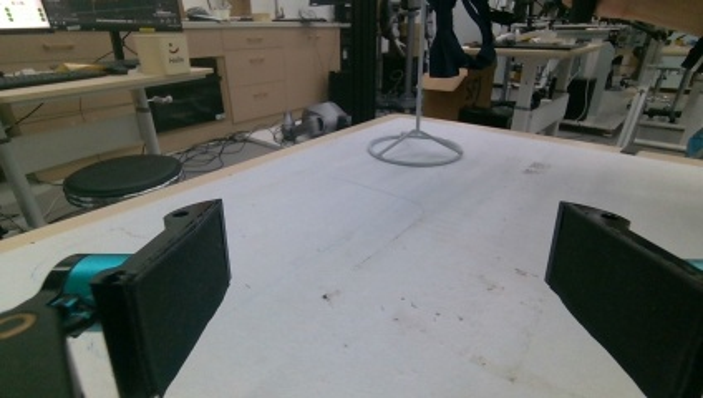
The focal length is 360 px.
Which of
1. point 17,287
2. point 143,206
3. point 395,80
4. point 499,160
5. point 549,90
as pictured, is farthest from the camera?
point 395,80

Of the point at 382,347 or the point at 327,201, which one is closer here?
the point at 382,347

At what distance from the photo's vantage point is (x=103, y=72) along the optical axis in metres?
1.392

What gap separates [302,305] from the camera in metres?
0.239

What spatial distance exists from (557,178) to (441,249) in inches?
9.17

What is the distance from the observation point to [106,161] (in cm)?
116.1

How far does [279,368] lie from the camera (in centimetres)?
19.4

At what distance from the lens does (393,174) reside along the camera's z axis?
44.3cm

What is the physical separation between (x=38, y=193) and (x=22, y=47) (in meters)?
0.758

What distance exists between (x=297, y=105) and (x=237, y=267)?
10.426 ft

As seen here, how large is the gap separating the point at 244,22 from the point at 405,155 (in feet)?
8.877

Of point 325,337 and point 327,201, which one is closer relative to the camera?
point 325,337

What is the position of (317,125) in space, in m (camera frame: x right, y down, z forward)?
(-0.242, -0.520, 2.547)

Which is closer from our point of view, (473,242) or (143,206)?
(473,242)

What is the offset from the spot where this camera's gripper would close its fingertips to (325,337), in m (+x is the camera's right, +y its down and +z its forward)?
(-0.025, 0.075, 0.100)

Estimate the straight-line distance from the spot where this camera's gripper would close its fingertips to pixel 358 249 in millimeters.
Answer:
186

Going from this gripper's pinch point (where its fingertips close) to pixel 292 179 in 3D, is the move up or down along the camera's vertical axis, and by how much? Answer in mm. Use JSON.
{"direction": "up", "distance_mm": 30}

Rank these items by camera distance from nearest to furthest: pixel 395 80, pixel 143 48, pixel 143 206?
pixel 143 206 → pixel 143 48 → pixel 395 80

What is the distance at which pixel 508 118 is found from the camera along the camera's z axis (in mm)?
2053

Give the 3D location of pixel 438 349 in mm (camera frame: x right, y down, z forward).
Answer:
(50, 86, 205)

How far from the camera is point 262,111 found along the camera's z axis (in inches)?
120.40

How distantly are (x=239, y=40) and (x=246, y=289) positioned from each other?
289.2 cm

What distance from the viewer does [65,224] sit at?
0.377 m

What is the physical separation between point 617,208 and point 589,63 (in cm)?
321.1

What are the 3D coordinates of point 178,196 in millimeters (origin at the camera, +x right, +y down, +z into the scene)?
(-189, -3, 392)

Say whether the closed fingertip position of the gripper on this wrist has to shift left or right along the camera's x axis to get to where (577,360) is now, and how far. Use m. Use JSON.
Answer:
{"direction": "right", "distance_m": 0.115}

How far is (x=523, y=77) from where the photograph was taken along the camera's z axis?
193.7cm
